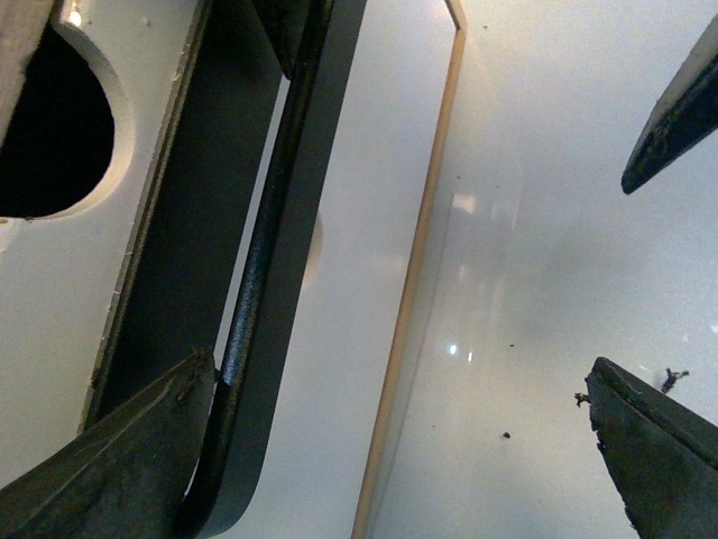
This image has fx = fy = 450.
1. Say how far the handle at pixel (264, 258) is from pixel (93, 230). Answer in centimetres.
Going straight from the handle at pixel (264, 258) to pixel (93, 230) covers 3.7 cm.
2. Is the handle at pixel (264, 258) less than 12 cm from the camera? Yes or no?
Yes
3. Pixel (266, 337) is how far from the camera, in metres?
Relative to the camera, pixel (266, 337) sits at a depth of 0.090 m.
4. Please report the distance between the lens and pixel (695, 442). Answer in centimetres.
Pixel (695, 442) sits 7.2 cm from the camera.
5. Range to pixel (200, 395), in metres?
Pixel (200, 395) sits 0.090 m from the camera.
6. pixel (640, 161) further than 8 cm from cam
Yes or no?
Yes
